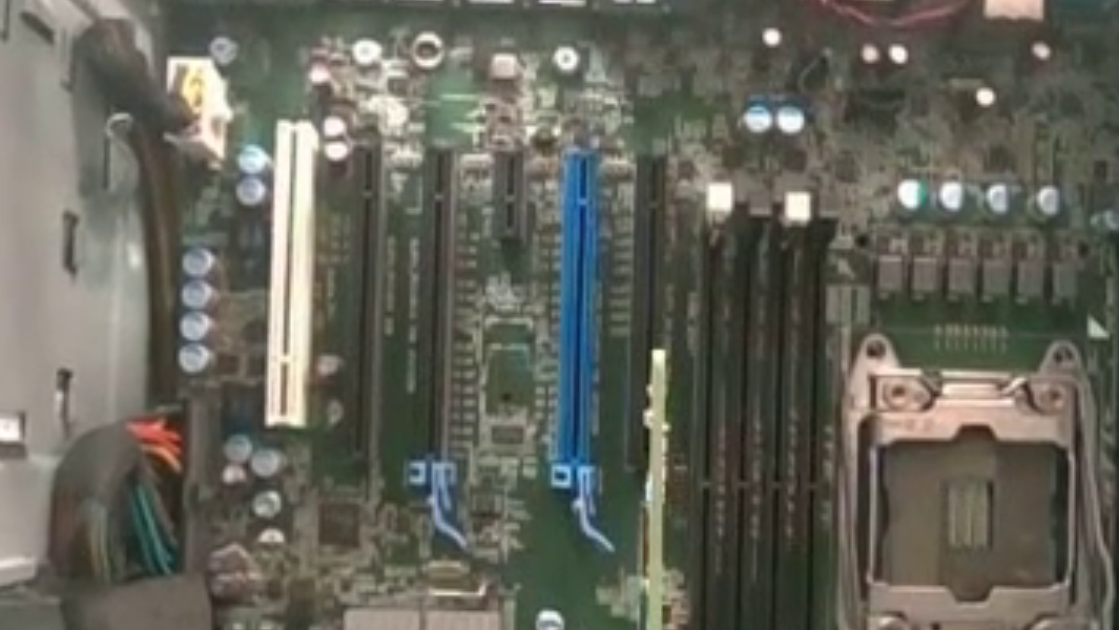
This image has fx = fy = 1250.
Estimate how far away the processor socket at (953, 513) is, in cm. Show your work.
True span ~ 7.8 cm
Endpoints: (840, 513), (1101, 513)
Apparent span = 1101 - 840 = 261 px
Distance from the camera = focal length * true span / apparent span = 1250 * 7.8 / 261 = 37.4 cm
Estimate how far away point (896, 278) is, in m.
0.361
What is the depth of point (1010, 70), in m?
0.369
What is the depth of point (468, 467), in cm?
36.2
